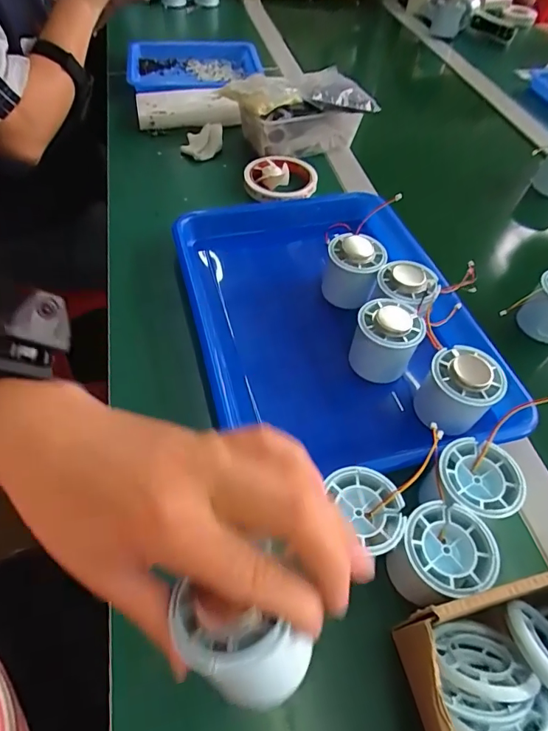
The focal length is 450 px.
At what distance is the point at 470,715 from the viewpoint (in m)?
0.228

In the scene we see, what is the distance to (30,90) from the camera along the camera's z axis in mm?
572

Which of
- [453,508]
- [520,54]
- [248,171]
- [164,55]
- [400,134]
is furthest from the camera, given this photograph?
[400,134]

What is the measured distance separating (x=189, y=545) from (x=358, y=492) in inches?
6.19

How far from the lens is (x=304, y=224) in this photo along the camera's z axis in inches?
19.96

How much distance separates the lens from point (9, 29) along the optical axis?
564 millimetres

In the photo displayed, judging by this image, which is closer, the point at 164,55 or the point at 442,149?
the point at 164,55

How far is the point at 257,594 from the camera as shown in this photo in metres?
0.170

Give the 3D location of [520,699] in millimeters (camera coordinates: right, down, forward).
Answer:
(123, 167, 228)

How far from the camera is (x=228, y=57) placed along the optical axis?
2.494ft

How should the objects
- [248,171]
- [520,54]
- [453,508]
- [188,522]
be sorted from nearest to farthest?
[188,522], [453,508], [248,171], [520,54]

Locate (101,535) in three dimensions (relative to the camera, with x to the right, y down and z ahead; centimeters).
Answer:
(-6.6, 6.5, 16.9)

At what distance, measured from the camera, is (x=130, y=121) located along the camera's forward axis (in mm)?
651

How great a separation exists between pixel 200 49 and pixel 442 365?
2.394 ft

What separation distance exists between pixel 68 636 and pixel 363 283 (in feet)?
1.447

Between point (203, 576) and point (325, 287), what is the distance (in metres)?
0.333

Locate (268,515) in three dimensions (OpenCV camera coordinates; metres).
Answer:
(-0.002, 0.057, 0.170)

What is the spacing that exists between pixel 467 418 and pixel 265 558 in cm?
25.4

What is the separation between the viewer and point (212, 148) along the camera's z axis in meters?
0.625

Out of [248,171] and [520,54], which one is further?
[520,54]

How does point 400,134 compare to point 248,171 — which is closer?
point 248,171

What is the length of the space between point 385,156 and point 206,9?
0.822m

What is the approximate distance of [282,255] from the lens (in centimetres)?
51.4
